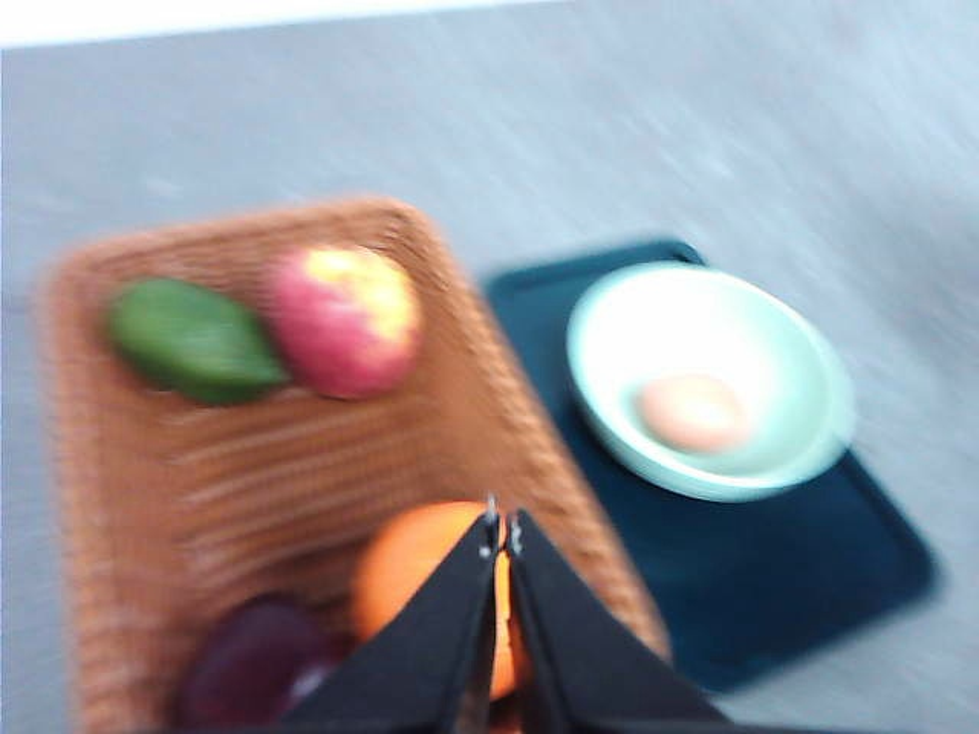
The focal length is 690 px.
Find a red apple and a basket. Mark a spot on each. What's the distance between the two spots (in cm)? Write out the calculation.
Red apple: pixel (344, 314), depth ≈ 32.8 cm
Basket: pixel (199, 508), depth ≈ 33.0 cm
Offset across the image ≈ 11.5 cm
Depth offset = 33.0 − 32.8 = 0.2 cm
Distance = √(offset across the image² + depth offset²) = √(11.5² + 0.2²) = 11.5 cm
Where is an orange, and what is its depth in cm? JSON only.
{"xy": [413, 543], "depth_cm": 27.3}
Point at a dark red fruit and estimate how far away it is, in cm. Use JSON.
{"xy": [266, 653], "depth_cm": 24.0}
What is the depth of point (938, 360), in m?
0.47
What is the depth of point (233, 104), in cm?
54.3
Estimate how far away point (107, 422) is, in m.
0.31
